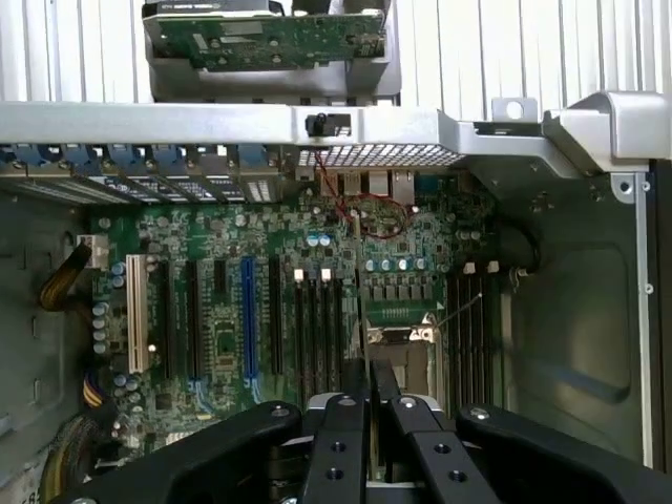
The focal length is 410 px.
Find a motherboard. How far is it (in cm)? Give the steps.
Position in the image: (225, 303)
Edge pixels: (92, 333), (453, 300)
Size in pixels = sqrt((453 - 92)^2 + (333 - 300)^2) = 363 px
True size: about 28.1 cm
Depth = focal length * true size / size in pixels = 410 * 28.1 / 363 = 31.7 cm
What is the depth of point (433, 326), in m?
0.34
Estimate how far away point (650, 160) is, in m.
0.20
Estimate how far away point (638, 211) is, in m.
0.20
